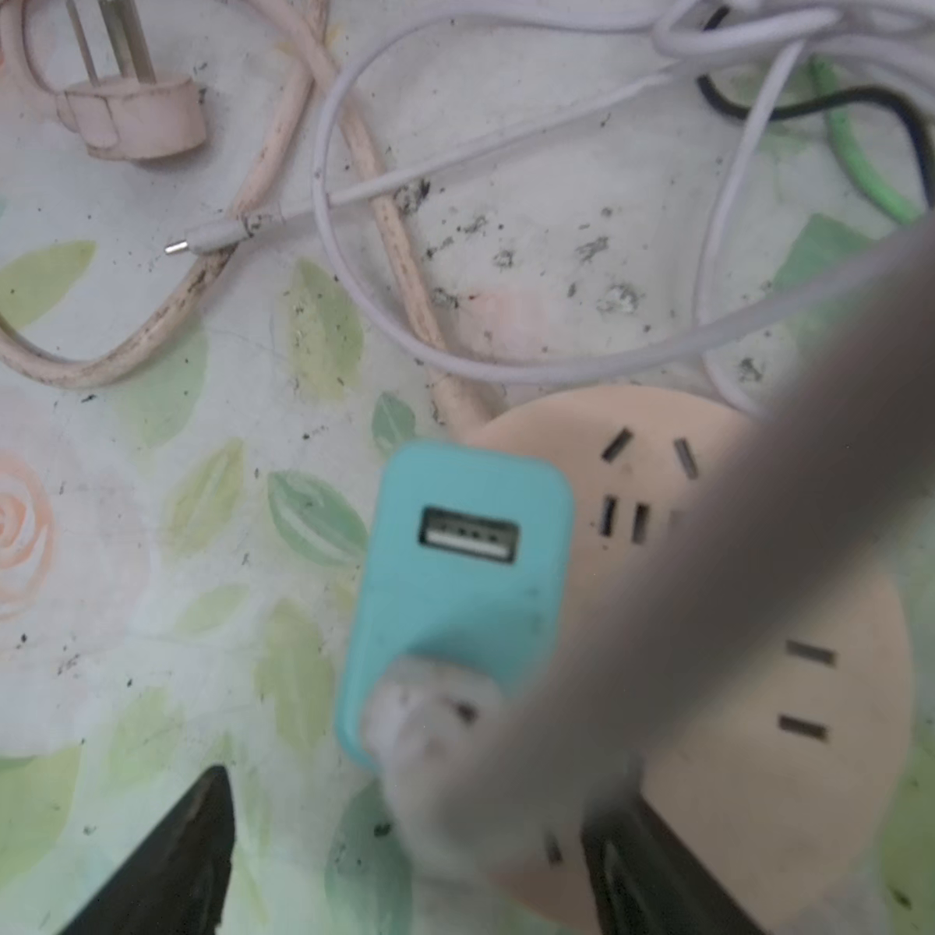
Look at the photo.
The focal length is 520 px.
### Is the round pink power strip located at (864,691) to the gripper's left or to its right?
Right.

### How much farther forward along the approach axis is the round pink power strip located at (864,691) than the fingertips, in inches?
0.3 inches.

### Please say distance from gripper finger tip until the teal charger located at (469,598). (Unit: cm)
4.9 centimetres.

